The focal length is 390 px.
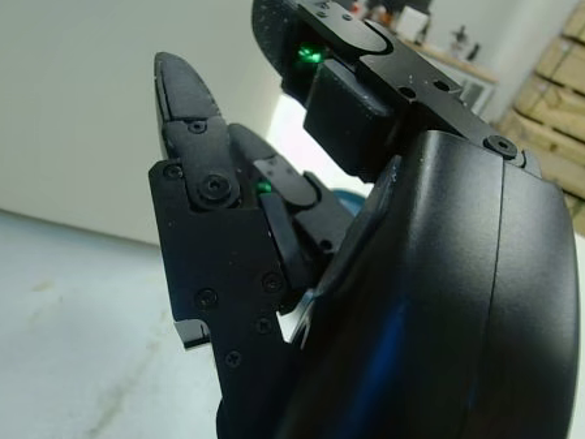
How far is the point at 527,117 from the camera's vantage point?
288.9cm

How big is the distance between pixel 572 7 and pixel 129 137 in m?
3.69

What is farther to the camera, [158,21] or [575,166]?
[575,166]

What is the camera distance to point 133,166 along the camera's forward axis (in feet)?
0.68

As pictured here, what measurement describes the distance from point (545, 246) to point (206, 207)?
0.201 feet

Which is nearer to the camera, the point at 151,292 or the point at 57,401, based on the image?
the point at 57,401

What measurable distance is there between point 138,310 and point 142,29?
0.448 ft

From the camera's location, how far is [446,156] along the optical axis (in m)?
0.07

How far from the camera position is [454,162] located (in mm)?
68

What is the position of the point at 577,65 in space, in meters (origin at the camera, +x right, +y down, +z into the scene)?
(1.975, -1.064, 2.663)

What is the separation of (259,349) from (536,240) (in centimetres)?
5.0

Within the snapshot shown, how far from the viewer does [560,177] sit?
2.84 m

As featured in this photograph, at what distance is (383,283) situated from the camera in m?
0.06

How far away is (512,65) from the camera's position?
3.20 meters

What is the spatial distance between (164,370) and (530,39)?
3.78 meters

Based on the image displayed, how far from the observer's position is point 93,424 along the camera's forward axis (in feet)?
0.51

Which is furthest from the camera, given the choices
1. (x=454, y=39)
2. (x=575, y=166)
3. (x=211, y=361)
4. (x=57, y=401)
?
(x=454, y=39)

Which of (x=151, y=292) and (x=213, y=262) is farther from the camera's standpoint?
(x=151, y=292)

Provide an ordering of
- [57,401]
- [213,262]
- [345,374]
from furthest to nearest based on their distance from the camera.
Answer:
[57,401] > [213,262] > [345,374]

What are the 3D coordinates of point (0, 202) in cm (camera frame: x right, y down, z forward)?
(-16.0, -0.9, 21.6)

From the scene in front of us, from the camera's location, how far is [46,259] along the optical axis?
213mm

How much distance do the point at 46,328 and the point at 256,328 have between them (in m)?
0.16

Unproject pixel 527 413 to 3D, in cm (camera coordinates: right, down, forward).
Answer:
(3.0, 2.5, 4.9)
